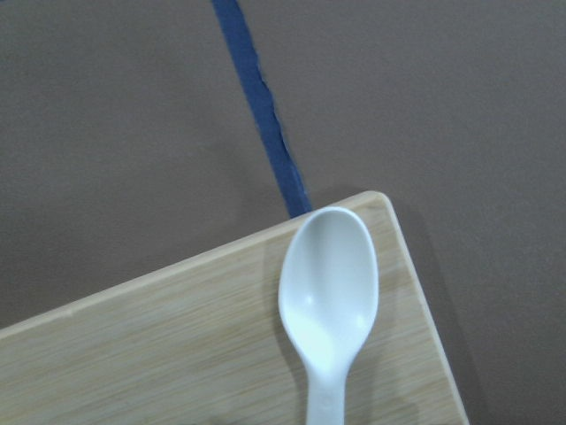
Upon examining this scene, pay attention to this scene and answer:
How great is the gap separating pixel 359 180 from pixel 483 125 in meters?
0.053

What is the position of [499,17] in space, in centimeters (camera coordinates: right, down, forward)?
(8.3, -7.6, 15.7)

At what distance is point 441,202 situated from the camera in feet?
0.530

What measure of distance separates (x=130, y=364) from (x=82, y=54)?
0.116 m

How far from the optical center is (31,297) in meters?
0.161

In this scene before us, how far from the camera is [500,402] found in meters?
0.167

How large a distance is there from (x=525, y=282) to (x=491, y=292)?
0.048 feet

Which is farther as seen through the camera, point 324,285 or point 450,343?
point 450,343

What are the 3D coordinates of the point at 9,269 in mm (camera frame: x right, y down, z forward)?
(-107, 21, 160)

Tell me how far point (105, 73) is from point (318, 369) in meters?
0.133

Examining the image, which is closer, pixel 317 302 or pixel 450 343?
pixel 317 302

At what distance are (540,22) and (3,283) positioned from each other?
232 mm

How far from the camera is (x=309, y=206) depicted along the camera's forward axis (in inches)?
6.31

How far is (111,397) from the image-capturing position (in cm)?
14.8

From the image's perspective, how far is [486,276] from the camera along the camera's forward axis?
16.4 centimetres

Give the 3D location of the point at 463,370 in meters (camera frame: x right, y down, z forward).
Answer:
(0.073, 0.063, 0.166)

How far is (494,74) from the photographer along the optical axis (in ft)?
0.520

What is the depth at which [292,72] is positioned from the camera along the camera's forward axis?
157 millimetres

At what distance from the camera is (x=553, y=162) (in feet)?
0.530

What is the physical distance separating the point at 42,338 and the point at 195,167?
8.2 centimetres

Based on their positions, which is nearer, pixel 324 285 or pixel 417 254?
pixel 324 285
